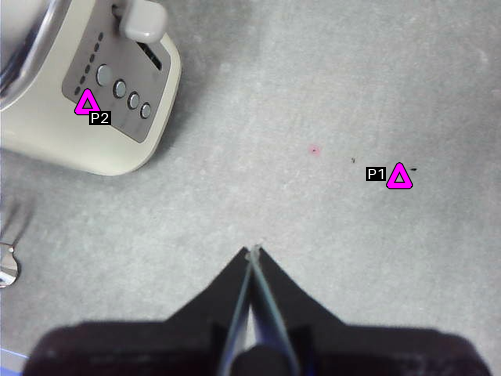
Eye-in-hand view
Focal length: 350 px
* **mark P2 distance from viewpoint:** 229 millimetres
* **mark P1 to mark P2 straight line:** 258 millimetres
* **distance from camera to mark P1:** 320 millimetres
